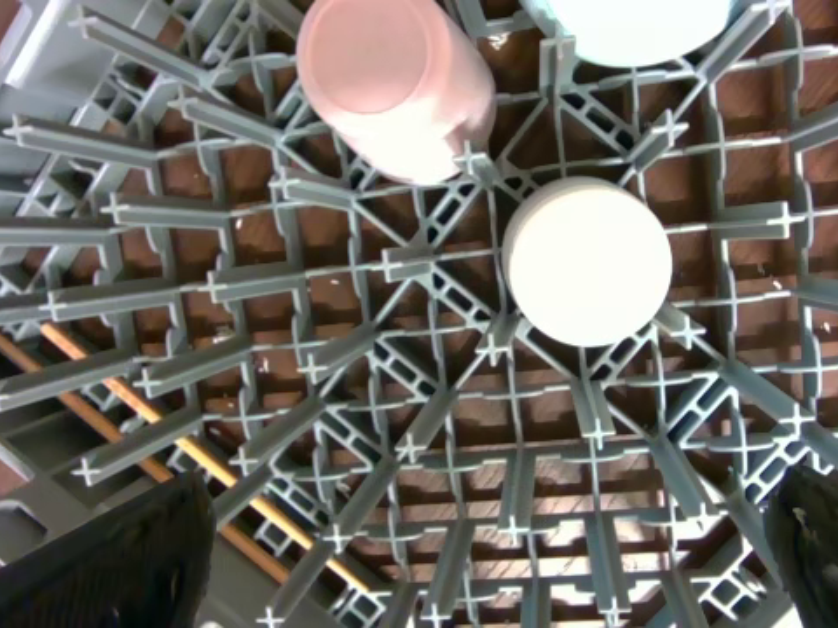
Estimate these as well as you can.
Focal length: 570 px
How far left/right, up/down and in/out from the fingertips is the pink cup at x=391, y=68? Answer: Left: 3.2 centimetres, up: 6.6 centimetres, forward: 13.8 centimetres
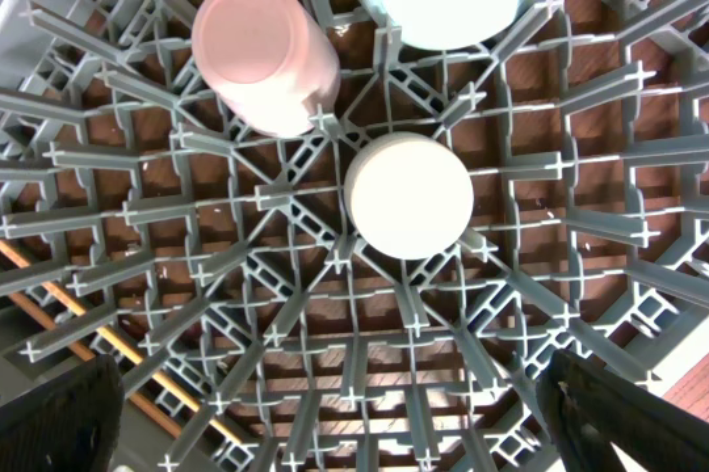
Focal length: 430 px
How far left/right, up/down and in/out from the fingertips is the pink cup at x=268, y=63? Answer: Left: 2.6 centimetres, up: 6.2 centimetres, forward: 13.6 centimetres
